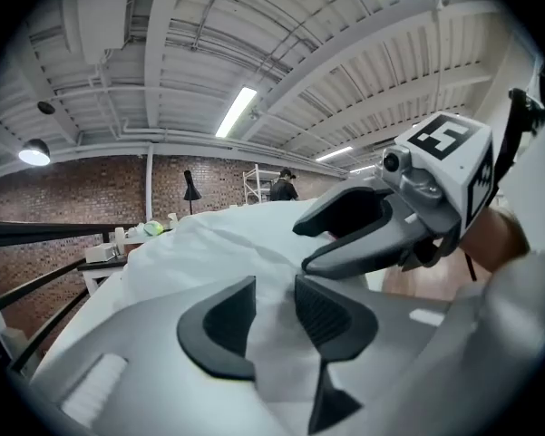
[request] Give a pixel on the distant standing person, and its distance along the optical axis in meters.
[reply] (285, 185), 2.0m
